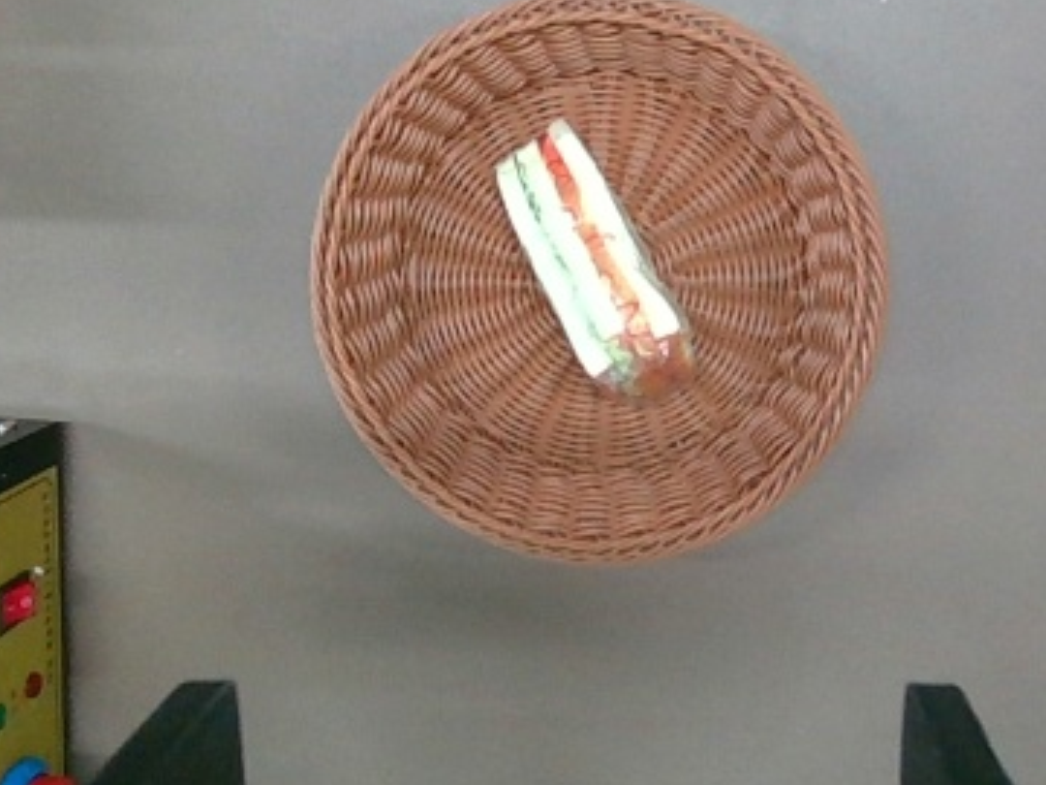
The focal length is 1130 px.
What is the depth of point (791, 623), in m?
0.662
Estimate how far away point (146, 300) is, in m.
0.627
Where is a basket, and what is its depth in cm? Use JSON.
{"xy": [730, 164], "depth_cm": 60.7}
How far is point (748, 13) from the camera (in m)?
0.607
